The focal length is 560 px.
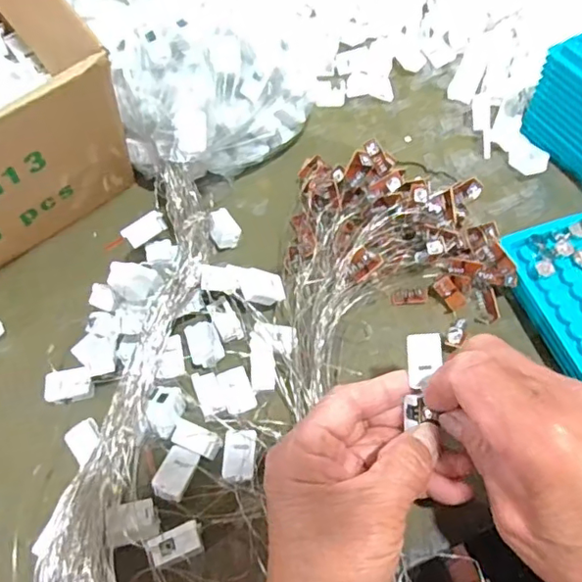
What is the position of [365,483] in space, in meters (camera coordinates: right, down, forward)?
(0.033, 0.084, 0.243)

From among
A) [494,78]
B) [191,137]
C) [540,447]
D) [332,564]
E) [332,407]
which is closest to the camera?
[540,447]

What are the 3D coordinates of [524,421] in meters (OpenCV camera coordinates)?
(0.087, 0.049, 0.208)

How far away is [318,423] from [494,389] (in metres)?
0.082

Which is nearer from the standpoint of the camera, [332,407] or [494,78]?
[332,407]

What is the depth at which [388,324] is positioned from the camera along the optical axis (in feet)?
1.175

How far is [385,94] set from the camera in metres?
0.462

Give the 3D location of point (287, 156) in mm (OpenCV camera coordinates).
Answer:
(-3, -105, 435)

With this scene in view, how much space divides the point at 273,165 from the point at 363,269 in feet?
0.418

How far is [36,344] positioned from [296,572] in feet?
0.769

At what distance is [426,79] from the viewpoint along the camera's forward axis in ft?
1.558

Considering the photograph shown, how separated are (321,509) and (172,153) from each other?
235mm

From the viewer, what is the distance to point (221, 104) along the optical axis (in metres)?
0.381

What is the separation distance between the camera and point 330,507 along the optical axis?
237 mm

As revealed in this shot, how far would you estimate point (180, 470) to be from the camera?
301mm

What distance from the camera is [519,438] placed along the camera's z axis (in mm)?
208

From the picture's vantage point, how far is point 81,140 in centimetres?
34.3

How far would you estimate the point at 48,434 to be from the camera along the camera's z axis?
33.5cm

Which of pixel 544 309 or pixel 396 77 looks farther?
pixel 396 77

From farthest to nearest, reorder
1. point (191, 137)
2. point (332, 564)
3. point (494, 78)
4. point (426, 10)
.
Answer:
point (426, 10) > point (494, 78) > point (191, 137) > point (332, 564)

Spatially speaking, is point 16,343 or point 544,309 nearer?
point 544,309

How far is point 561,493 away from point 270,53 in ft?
1.059

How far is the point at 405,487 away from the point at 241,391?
11.7cm
